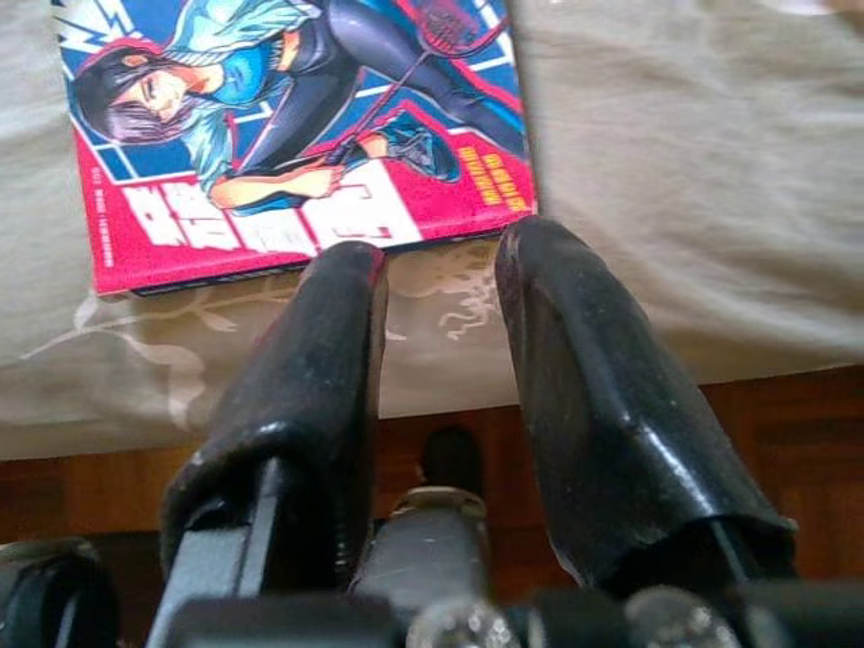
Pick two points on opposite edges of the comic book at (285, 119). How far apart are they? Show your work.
Actual span ~ 20.9 cm
Opposite edges: (78, 150), (517, 86)
Span in the image = sqrt((517 - 78)**2 + (150 - 86)**2) = 444 px
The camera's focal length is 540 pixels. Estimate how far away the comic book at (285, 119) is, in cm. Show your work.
Distance = focal length * actual span / span in the image = 540 * 20.9 / 444 = 25.4 cm
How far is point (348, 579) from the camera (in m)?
0.078
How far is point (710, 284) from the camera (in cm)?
24.3
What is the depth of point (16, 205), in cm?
27.4
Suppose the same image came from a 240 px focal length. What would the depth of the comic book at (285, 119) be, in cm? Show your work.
Distance = focal length * actual span / span in the image = 240 * 20.9 / 444 = 11.3 cm
